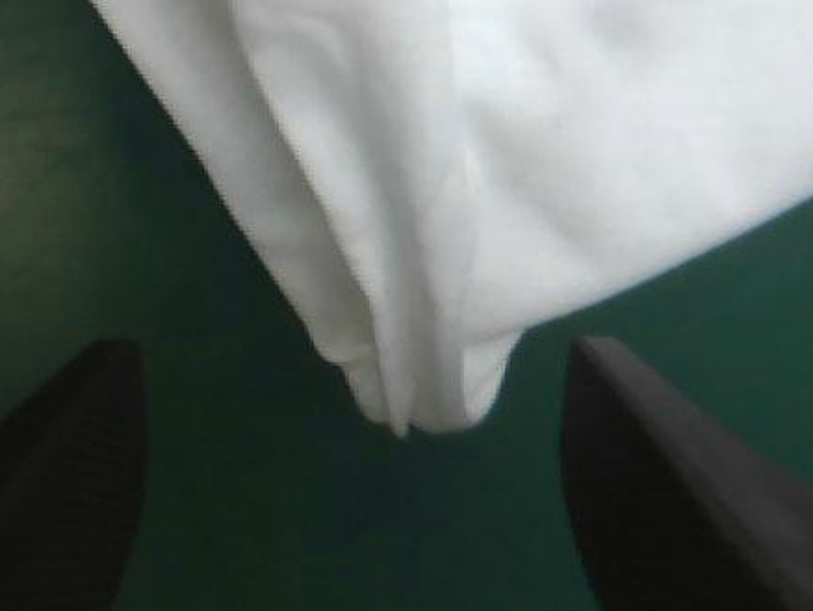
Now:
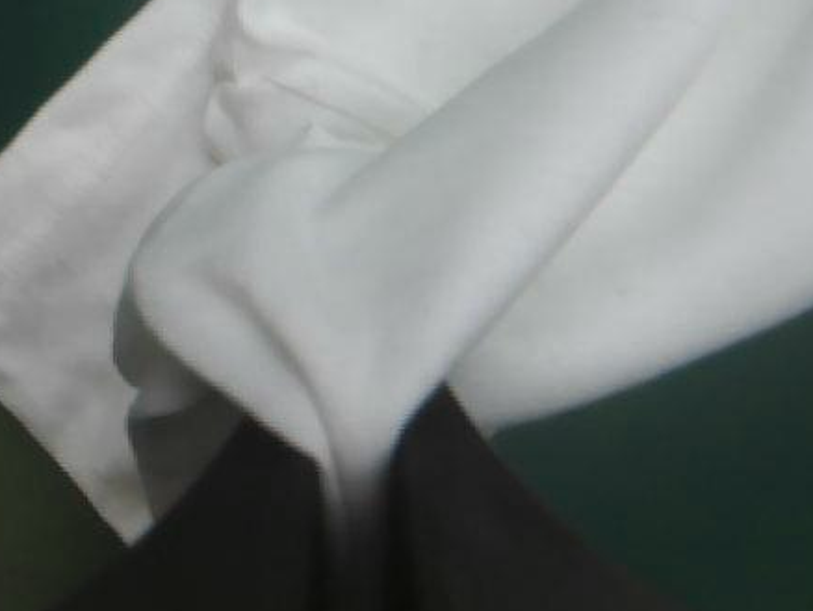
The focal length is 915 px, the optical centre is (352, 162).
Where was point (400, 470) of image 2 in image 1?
on the gripper
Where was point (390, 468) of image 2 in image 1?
on the gripper
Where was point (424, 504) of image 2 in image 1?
on the gripper
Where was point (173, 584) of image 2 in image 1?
on the gripper
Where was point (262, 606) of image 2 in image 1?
on the gripper
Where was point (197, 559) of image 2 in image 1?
on the gripper
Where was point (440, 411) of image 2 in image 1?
on the gripper
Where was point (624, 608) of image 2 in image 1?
on the gripper
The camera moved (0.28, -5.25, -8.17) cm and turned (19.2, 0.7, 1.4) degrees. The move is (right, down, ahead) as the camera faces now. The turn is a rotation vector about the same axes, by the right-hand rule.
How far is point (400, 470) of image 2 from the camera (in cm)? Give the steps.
In image 1: it moves with the camera, so can't triangulate
Estimated depth: about 8.6 cm
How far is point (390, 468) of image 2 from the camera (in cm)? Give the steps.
In image 1: it moves with the camera, so can't triangulate
Estimated depth: about 9.0 cm
